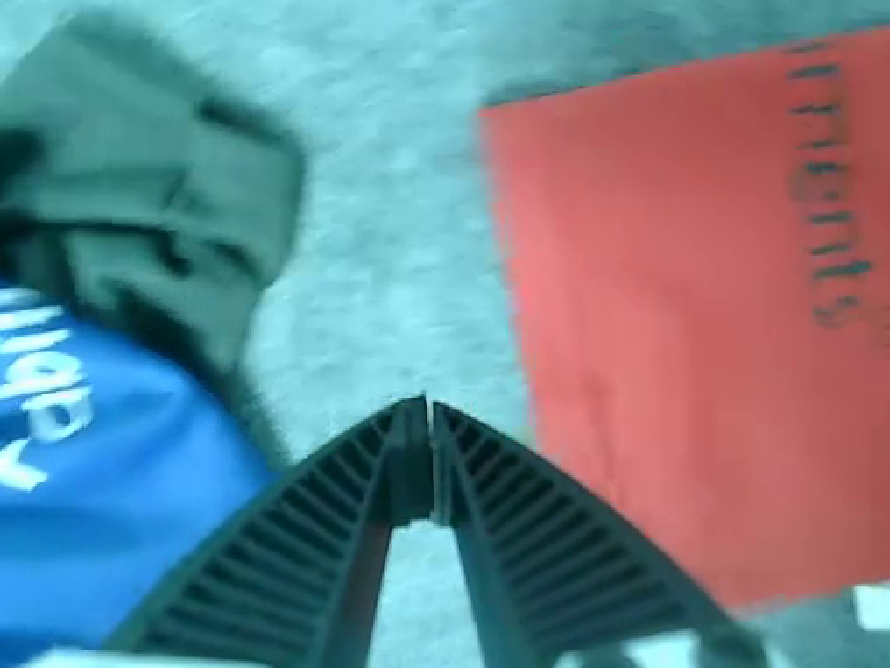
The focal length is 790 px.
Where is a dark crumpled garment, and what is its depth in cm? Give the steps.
Location: (146, 200)
Opposite edges: (85, 313), (216, 85)
Size in pixels = √((216 − 85)² + (313 − 85)²) = 263 px
Physical size ≈ 6.8 cm
Distance from the camera = focal length × physical size ÷ size in pixels = 790 × 6.8 ÷ 263 = 20.4 cm
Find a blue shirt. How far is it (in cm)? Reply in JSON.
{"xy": [39, 463], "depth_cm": 19.4}
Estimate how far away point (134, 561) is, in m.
0.205
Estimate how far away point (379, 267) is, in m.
0.220
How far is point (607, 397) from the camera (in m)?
0.223
